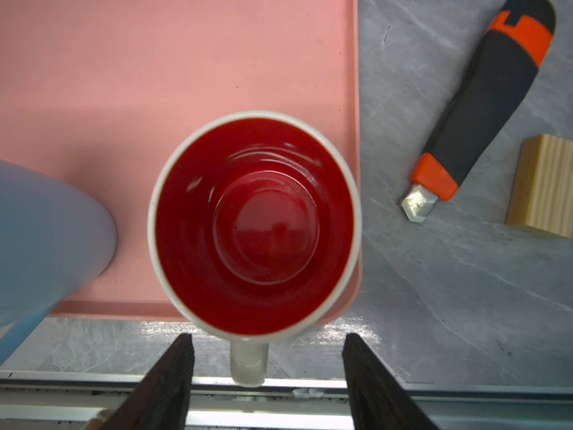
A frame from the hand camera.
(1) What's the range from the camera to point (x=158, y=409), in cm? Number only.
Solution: 6.6
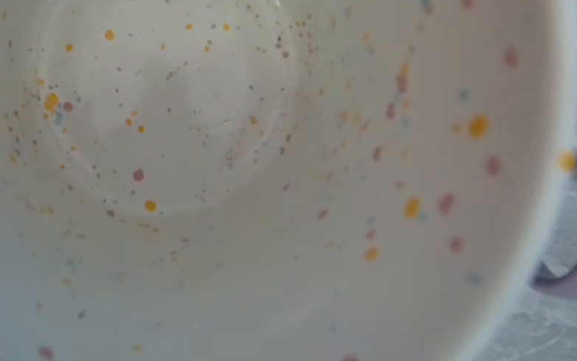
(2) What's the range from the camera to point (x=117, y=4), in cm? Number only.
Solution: 12.6
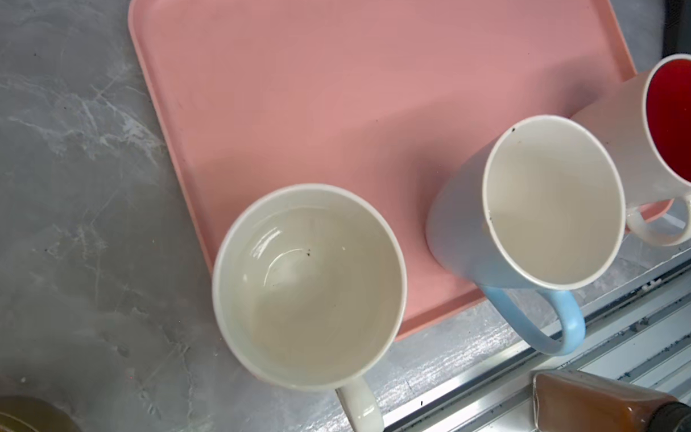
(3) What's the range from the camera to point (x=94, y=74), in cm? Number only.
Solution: 26.7
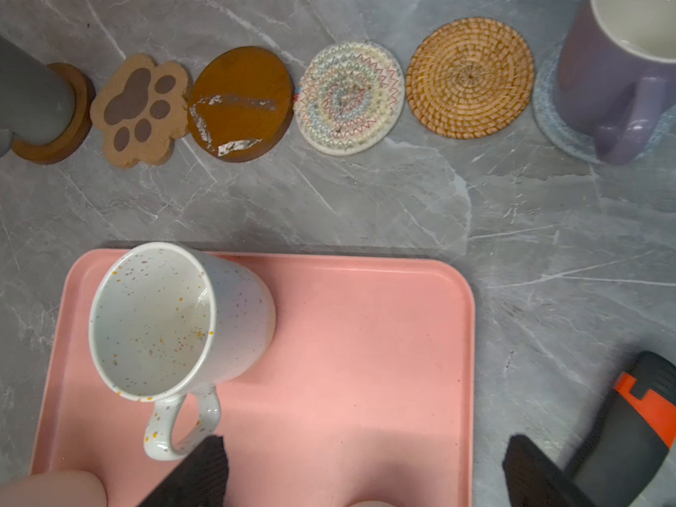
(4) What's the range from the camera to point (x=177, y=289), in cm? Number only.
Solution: 28.4
